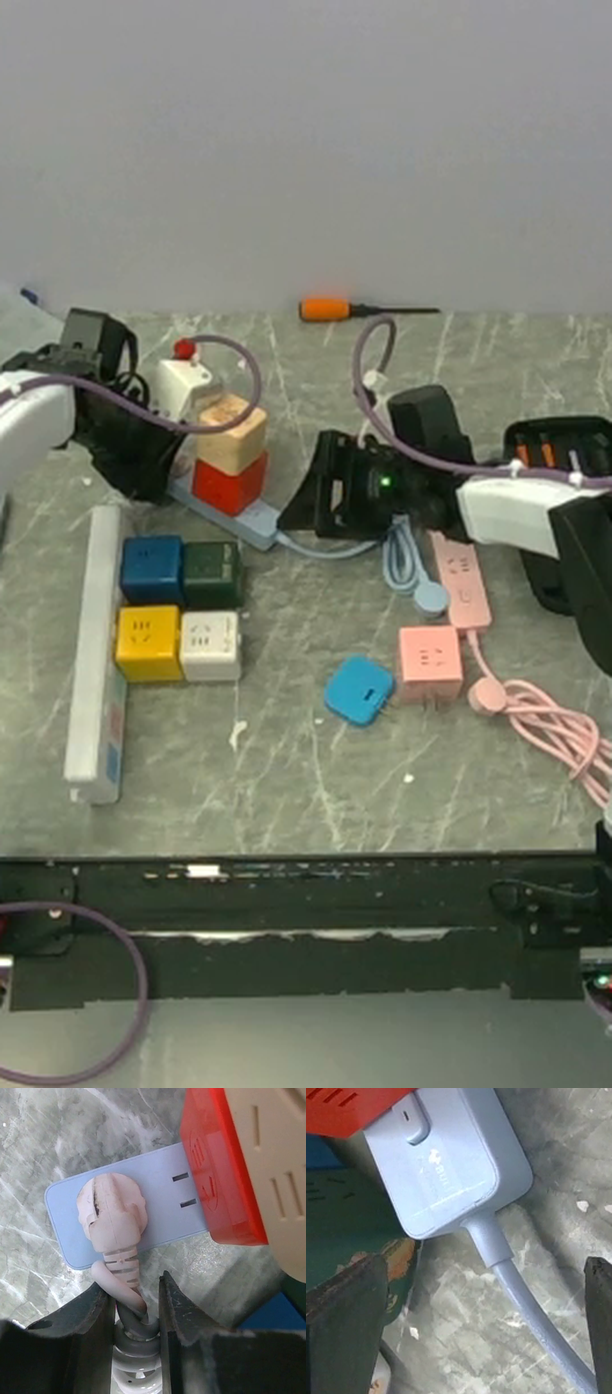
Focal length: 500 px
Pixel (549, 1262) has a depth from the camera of 178 millimeters.
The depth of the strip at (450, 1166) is 162 millimeters.
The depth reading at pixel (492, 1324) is 207 millimeters.
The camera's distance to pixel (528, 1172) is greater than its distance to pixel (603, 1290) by 50 millimeters.
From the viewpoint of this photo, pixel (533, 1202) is 177 millimeters away.
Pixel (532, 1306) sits 168 millimeters from the camera.
